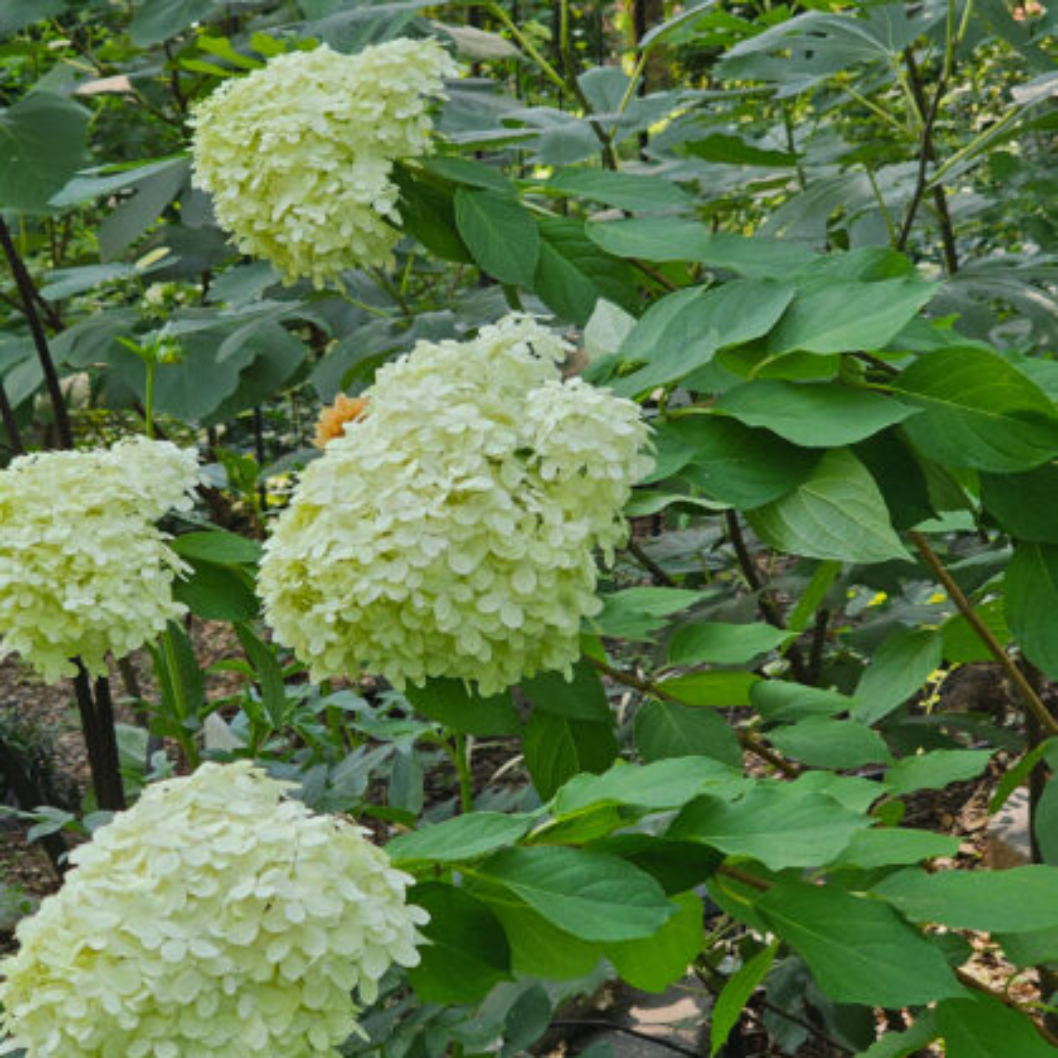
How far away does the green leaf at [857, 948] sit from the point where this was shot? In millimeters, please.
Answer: 1203mm
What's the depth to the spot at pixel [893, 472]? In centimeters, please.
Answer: 139.8cm
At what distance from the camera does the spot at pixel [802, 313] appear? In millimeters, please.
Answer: 1328mm
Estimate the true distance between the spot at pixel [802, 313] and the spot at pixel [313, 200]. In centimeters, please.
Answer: 39.9cm
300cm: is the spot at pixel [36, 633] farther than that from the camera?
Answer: no
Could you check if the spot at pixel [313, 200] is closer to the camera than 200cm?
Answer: yes
